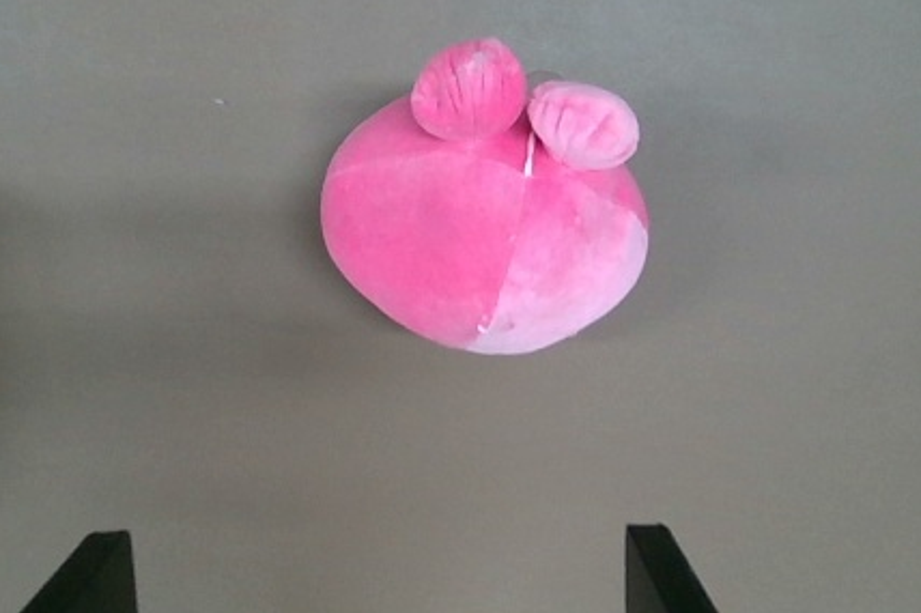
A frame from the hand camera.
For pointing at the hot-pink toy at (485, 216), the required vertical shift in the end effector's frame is up.
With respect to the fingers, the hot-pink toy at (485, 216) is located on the right.
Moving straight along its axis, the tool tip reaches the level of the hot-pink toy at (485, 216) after 10.3 in.
